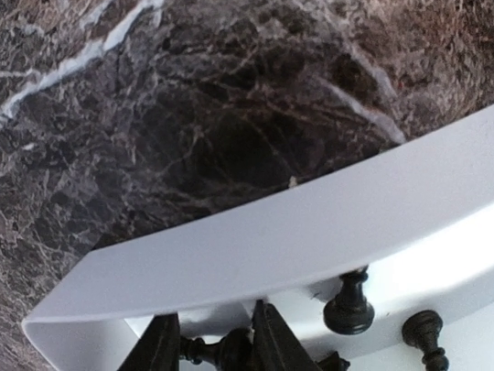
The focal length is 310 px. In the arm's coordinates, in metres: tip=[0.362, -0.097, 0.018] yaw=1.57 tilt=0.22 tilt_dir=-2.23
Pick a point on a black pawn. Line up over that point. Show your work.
Black pawn: at (349, 313)
Spot straight below the gripper: (217, 314)
Error right in the picture ≈ 0.040 m
Error up in the picture ≈ 0.010 m
Picture right, in the arm's axes = (cos(yaw), sin(yaw)) = (cos(1.57), sin(1.57)) = (0.001, 1.000)
Picture up, in the arm's axes = (-sin(yaw), cos(yaw)) = (-1.000, 0.001)
Move = error right · picture right + error up · picture up = 0.040 · (0.001, 1.000) + 0.010 · (-1.000, 0.001) = (-0.010, 0.040) m
New position = tip + move = (0.362, -0.097) + (-0.010, 0.040) = (0.352, -0.057) m
Distance to move = √((-0.010)² + 0.040²) = 0.041 m
Already lined up (within 0.02 m)? 0.041 ≥ 0.02, so no
